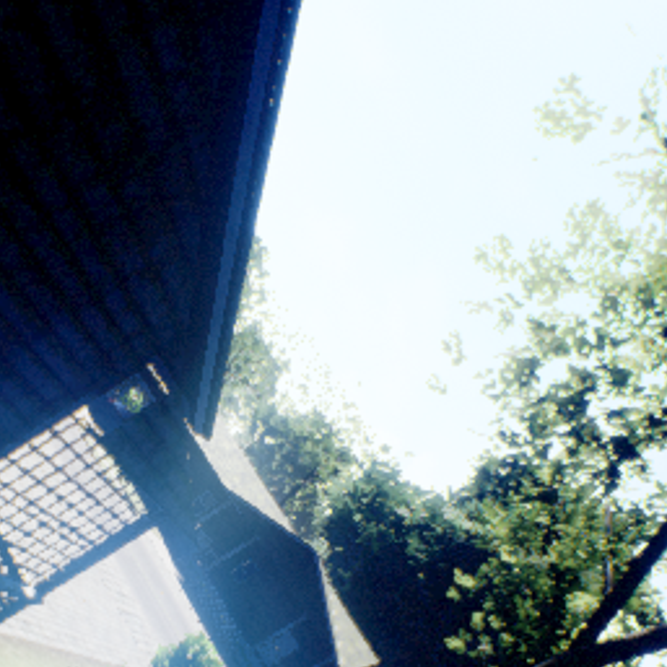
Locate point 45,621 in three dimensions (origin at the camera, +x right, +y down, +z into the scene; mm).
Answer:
(-5522, 5479, 14672)

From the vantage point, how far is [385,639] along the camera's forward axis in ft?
226

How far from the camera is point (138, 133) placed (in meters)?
6.19

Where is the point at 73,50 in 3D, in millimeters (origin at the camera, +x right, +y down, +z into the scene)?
(-1605, -1663, 5364)

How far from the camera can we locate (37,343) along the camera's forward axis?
23.5 ft

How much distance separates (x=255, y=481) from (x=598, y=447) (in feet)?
127

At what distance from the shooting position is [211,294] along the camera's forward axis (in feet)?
24.2

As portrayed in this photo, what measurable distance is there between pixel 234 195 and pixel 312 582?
38210 millimetres

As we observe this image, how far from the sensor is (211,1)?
19.0ft

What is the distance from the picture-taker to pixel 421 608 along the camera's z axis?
208ft

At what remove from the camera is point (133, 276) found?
24.0ft

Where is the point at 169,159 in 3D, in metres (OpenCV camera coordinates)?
(-1.26, -1.25, 6.57)

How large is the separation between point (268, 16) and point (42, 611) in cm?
1298

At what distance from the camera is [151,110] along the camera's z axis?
611cm

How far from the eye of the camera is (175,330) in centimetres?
836
